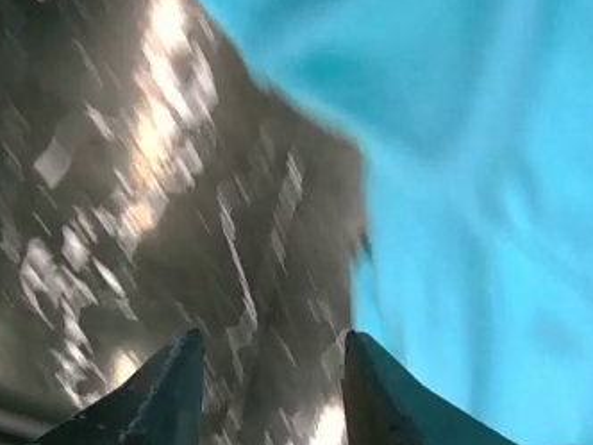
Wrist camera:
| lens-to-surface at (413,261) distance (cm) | 27.5 |
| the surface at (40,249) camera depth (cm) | 30.8 |
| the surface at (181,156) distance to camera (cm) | 27.8 |
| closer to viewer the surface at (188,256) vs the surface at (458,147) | surface at (458,147) |
